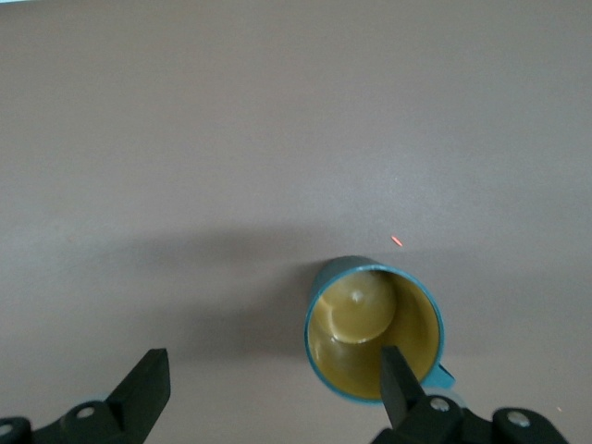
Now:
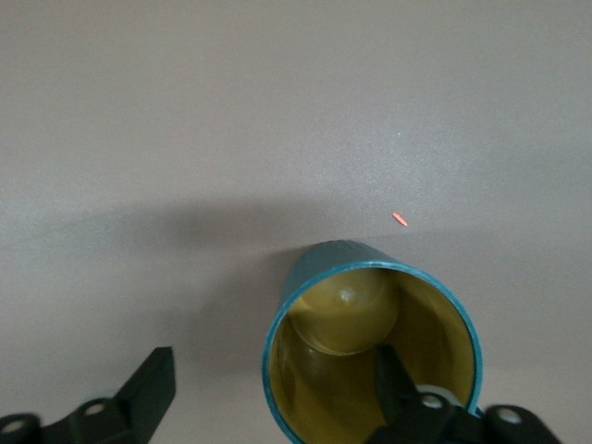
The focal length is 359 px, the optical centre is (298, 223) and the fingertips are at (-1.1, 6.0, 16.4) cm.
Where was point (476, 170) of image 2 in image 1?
[454, 206]
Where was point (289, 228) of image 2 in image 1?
[312, 247]
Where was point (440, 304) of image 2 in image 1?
[423, 303]
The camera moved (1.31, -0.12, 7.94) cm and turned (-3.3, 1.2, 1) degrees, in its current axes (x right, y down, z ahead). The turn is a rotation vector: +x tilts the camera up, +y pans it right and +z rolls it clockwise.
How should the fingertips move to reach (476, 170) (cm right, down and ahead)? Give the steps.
Match in image 1: (454, 206)
Lens distortion: small
With the camera's turn undone = (454, 206) rotated by (3.3, -1.2, -1) degrees = (445, 183)
Shift in x = 445 - 476 = -31 px
Pixels from centre = 445 - 298 = 147 px
Depth = (focal length × move right - pixels from centre × move ahead) / shift = (359 × 1.31 - 147 × 7.94) / (-31) = (470.29 - 1167.18) / (-31) = -696.89 / (-31) = 22.5 cm
Right of the camera = (x - centre x) × depth / focal length = (476 - 298) × 22.5 / 359 = 11.2 cm
Down from the camera = (y - centre y) × depth / focal length = (170 - 223) × 22.5 / 359 = -3.3 cm
From the fingertips = (right, down, depth) - fingertips = (11.2, -3.3, 22.5) - (-1.1, 6.0, 16.4) = (12.3, -9.3, 6.1) cm
Would the fingertips close on that exact spot? no
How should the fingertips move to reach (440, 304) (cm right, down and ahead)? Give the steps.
Match in image 1: (423, 303)
Lens distortion: small
With the camera's turn undone = (423, 303) rotated by (3.3, -1.2, -1) degrees = (414, 279)
Shift in x = 414 - 440 = -26 px
Pixels from centre = 414 - 298 = 116 px
Depth = (focal length × move right - pixels from centre × move ahead) / shift = (359 × 1.31 - 116 × 7.94) / (-26) = (470.29 - 921.04) / (-26) = -450.75 / (-26) = 17.3 cm
Right of the camera = (x - centre x) × depth / focal length = (440 - 298) × 17.3 / 359 = 6.8 cm
Down from the camera = (y - centre y) × depth / focal length = (304 - 223) × 17.3 / 359 = 3.9 cm
From the fingertips = (right, down, depth) - fingertips = (6.8, 3.9, 17.3) - (-1.1, 6.0, 16.4) = (7.9, -2.1, 0.9) cm
Would the fingertips close on that exact spot? no
